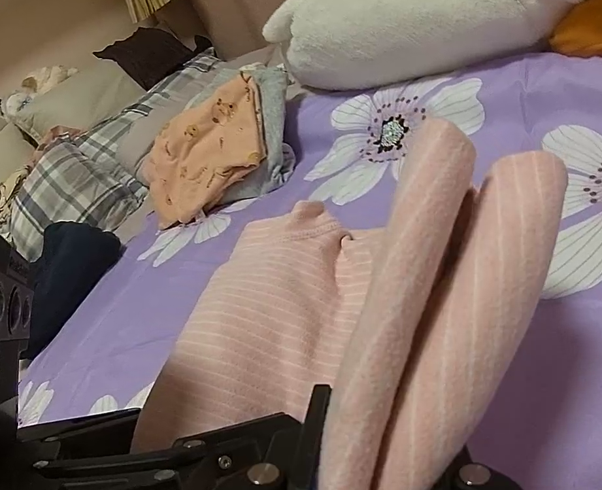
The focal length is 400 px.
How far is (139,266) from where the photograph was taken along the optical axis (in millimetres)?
599

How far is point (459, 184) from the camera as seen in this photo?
89 mm

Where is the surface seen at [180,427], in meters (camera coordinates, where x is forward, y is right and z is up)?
(0.151, -0.053, -0.074)

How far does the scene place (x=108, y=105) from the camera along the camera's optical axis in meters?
1.174

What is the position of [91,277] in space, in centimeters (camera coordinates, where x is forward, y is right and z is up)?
(66.4, -38.9, -4.7)

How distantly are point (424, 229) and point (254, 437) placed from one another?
0.327 feet

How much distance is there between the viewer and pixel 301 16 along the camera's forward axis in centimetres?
47.4

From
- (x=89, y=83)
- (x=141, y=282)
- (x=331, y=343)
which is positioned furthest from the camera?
(x=89, y=83)

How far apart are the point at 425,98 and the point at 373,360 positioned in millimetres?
420

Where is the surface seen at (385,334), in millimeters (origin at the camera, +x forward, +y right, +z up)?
(78, 17, -18)

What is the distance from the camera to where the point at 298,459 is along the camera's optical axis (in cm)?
8.0

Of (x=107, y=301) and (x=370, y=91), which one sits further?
(x=107, y=301)

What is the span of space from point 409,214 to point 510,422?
5.18 inches

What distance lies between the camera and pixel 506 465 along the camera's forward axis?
0.456 feet

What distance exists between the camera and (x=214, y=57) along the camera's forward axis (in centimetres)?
137.0

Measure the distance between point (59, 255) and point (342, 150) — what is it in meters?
0.548

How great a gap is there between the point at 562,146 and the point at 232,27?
147.7 centimetres

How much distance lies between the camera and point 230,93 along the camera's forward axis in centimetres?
57.8

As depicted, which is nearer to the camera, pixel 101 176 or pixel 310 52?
pixel 310 52

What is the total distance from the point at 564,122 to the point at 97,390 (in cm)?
55.6

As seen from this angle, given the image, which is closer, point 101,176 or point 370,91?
point 370,91

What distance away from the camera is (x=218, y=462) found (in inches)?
4.79

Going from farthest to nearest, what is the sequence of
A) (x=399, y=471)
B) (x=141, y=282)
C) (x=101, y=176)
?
(x=101, y=176)
(x=141, y=282)
(x=399, y=471)
